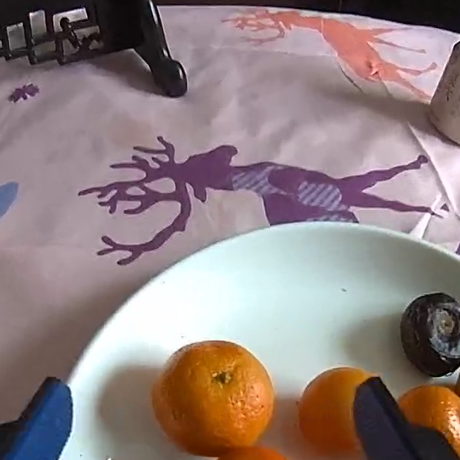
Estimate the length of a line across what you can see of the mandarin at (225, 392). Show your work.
Real span ~ 4.5 cm
Edge pixels: (155, 415), (270, 379)
Span in the image = sqrt((270 - 155)**2 + (415 - 379)**2) = 121 px
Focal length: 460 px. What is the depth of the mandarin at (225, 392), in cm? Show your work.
Distance = focal length * real span / span in the image = 460 * 4.5 / 121 = 17.1 cm
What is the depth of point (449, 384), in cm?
20.1
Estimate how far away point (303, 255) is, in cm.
22.2
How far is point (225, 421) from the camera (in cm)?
15.4
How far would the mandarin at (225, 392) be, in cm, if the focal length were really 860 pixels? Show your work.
Distance = focal length * real span / span in the image = 860 * 4.5 / 121 = 32.0 cm
